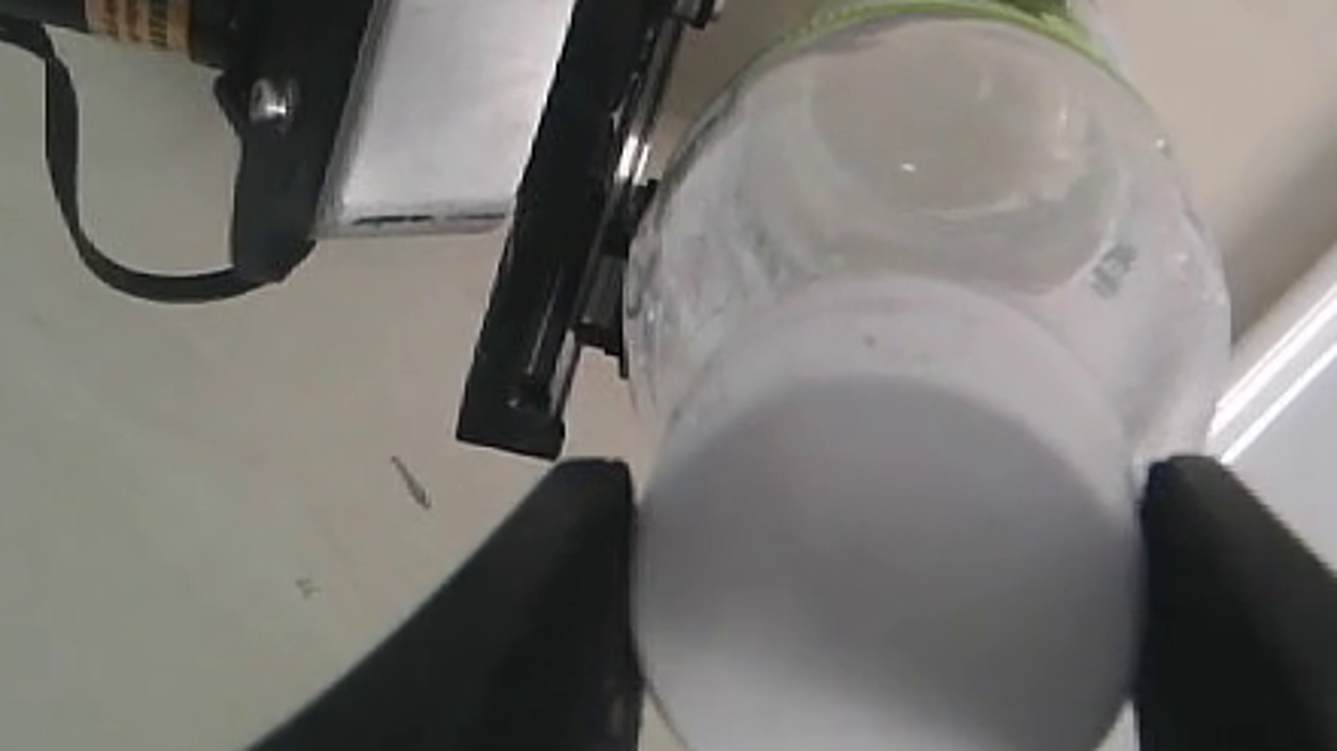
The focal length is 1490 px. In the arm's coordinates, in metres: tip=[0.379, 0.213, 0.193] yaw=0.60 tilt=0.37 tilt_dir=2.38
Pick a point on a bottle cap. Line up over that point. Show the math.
Bottle cap: pixel (885, 612)
Where the gripper would land: (892, 577)
Gap right in the image ≈ 0.001 m
Gap up in the image ≈ 0.003 m
Image right, in the arm's axes = (cos(yaw), sin(yaw)) = (cos(0.60), sin(0.60)) = (0.825, 0.565)
Image up, in the arm's axes = (-sin(yaw), cos(yaw)) = (-0.565, 0.825)
Move = gap right × image right + gap up × image up = 0.001 × (0.825, 0.565) + 0.003 × (-0.565, 0.825) = (-0.001, 0.003) m
New position = tip + move = (0.379, 0.213) + (-0.001, 0.003) = (0.378, 0.216) m
Distance to move = √((-0.001)² + 0.003²) = 0.003 m
Lined up before the move (within 0.02 m)? 0.003 < 0.02, so yes
